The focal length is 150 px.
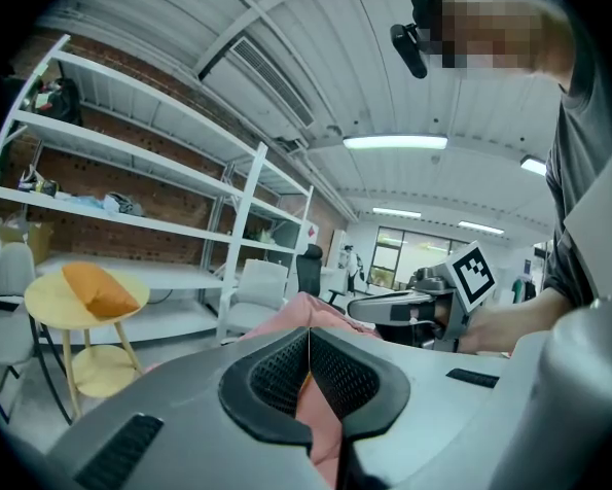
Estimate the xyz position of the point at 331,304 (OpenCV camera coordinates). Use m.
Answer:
(0.348, 0.800, 1.998)

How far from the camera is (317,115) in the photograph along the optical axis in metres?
1.901

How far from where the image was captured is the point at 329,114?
5.968ft

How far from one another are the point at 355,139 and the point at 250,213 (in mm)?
1782

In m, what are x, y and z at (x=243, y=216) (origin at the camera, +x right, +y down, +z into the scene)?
(-0.605, -0.276, 1.433)

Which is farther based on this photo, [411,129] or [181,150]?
[411,129]

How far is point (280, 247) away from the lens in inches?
79.12

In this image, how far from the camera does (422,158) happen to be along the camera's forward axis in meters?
2.050

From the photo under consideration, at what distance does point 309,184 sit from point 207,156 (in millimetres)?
2330

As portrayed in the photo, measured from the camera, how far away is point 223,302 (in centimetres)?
128.2

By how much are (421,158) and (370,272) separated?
4.344 meters

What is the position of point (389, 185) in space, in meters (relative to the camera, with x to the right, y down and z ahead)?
(1.970, -1.419, 3.323)

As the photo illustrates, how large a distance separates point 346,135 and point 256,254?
2.416 meters

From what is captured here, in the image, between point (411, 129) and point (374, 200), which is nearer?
point (411, 129)

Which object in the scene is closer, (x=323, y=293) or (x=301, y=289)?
(x=301, y=289)

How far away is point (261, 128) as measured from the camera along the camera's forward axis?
6.289 feet

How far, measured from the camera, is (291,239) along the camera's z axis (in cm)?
238.9

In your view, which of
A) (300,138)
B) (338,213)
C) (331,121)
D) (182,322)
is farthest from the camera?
(338,213)

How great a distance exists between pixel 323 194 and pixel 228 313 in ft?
11.293

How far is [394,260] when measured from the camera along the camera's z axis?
5209 mm

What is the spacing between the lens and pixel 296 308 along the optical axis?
0.668 m

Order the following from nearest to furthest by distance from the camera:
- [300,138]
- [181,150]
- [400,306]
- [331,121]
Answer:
[400,306] → [181,150] → [331,121] → [300,138]

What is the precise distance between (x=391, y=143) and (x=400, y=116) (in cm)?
44.0
